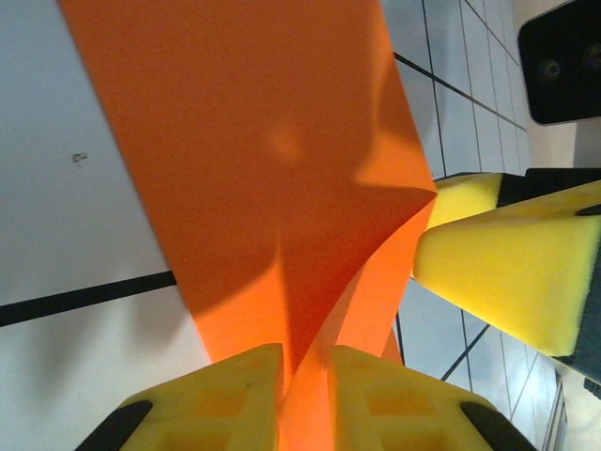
Q1. Estimate depth: the spot at <227, 25>. Measure in cm. Tell me briefly.
A1. Approximately 11.8 centimetres.

Q2. How far does the spot at <544, 24> lie from the point of view of this shot (cm)? Tell me briefly.
A2. It's 14.3 centimetres away.

Q3. Let me know how far beyond the spot at <252, 217> the spot at <421, 214> sits along the viewing direction. Measure in cm. Tell me briefly.
A3. About 2.3 centimetres.

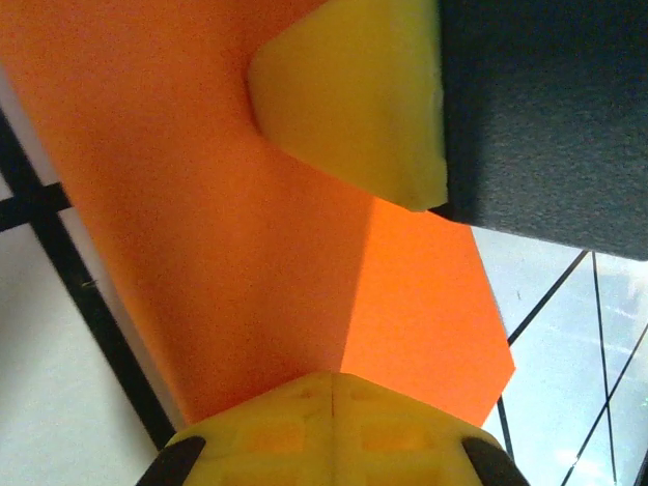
Q4. Estimate depth: the spot at <95, 338>. Measure in cm. Tell me briefly.
A4. Approximately 6.5 centimetres.

Q5. How far does the spot at <129, 475> lie from the point of view of this shot (cm)? Tell me briefly.
A5. It's 6.9 centimetres away.

Q6. Let me know how far beyond the spot at <583, 209> the spot at <547, 281> sits along the viewing direction. Measure in cm. Tell me briefly.
A6. About 11.5 centimetres.

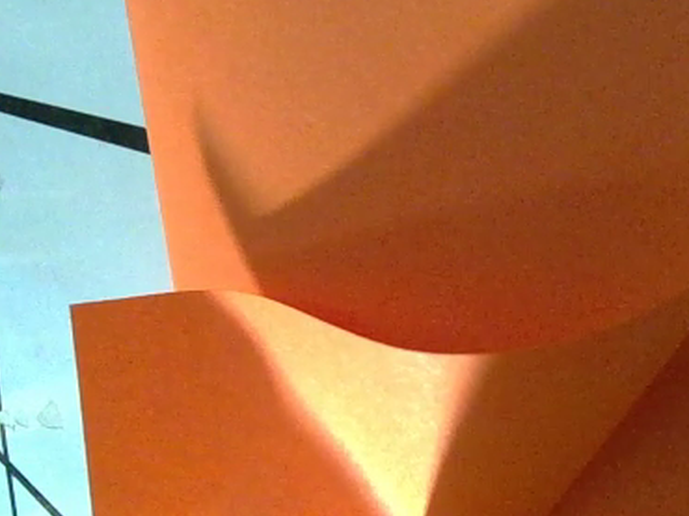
Q7. Estimate depth: the spot at <257, 176>. Measure in cm. Tell me briefly.
A7. Approximately 9.6 centimetres.

Q8. How far does the spot at <123, 189> lie from the point of view of this shot (cm)? Tell me briefly.
A8. It's 13.0 centimetres away.

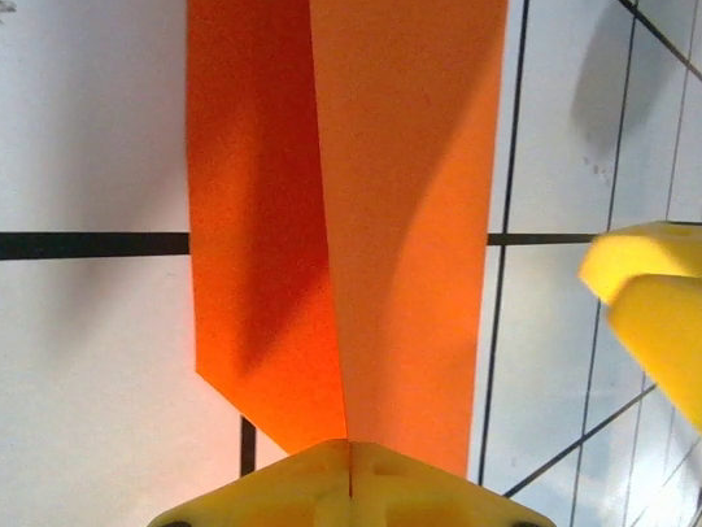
Q9. Estimate depth: the spot at <475, 153>. Measure in cm. Tell me briefly.
A9. Approximately 14.8 centimetres.

Q10. How far does the spot at <596, 79> lie from the point of view of this shot (cm)? Tell me briefly.
A10. It's 21.1 centimetres away.

